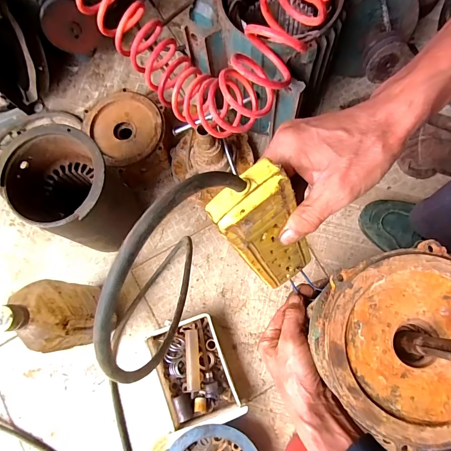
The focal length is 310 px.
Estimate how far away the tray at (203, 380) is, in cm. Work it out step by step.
Opposite edges: (184, 320), (224, 423)
Real size ≈ 18.2 cm
Size in pixels = √((224 - 184)² + (423 - 320)²) = 110 px
Depth = focal length · real size / size in pixels = 310 · 18.2 / 110 = 51.3 cm
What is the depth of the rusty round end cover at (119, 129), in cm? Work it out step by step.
Opposite edges: (98, 148), (158, 106)
Real size ≈ 12.9 cm
Size in pixels = √((158 - 98)² + (148 - 106)²) = 73 px
Depth = focal length · real size / size in pixels = 310 · 12.9 / 73 = 54.8 cm
